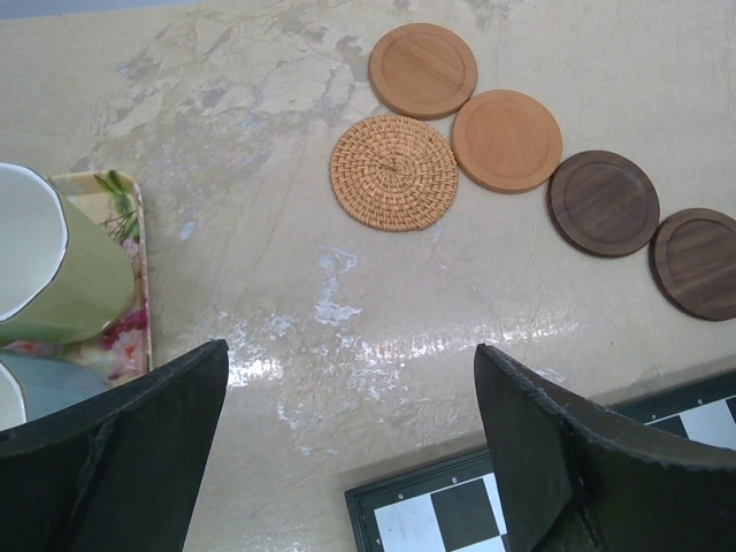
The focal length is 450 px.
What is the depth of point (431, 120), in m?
0.36
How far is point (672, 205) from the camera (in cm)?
35.9
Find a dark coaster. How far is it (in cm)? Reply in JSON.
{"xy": [602, 198], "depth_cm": 35.0}
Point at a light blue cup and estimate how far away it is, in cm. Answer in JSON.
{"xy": [37, 385], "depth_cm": 20.6}
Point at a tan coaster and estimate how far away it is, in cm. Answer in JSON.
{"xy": [392, 166], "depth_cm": 34.8}
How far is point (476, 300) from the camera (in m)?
0.33
